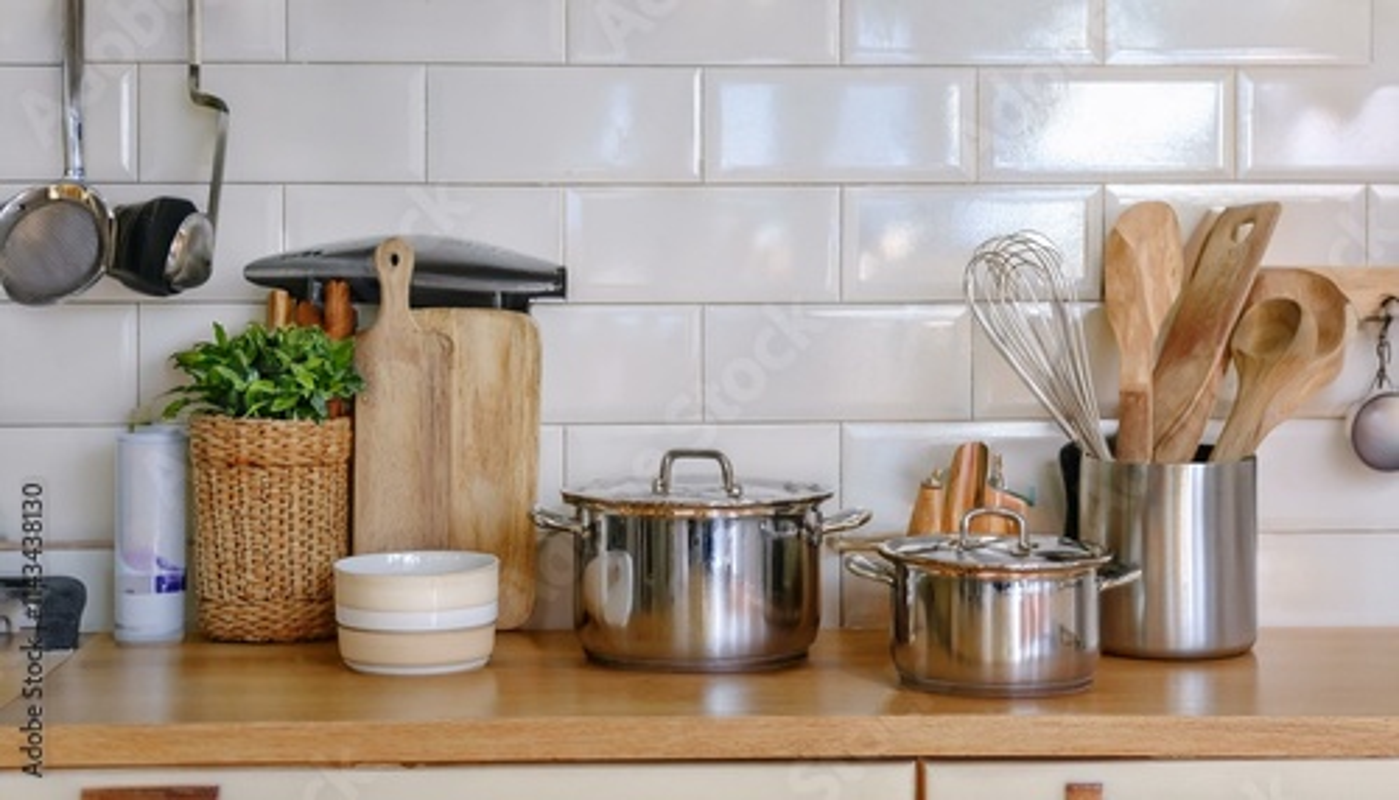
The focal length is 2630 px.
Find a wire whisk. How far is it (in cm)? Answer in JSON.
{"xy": [1036, 328], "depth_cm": 227.9}
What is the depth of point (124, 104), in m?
2.25
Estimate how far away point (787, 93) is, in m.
2.28
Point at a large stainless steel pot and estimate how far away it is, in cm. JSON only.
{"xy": [698, 569], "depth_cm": 204.9}
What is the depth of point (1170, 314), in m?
2.28
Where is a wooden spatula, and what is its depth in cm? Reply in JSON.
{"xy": [1140, 311], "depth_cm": 222.6}
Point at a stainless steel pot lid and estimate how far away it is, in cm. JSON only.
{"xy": [695, 493], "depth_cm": 209.2}
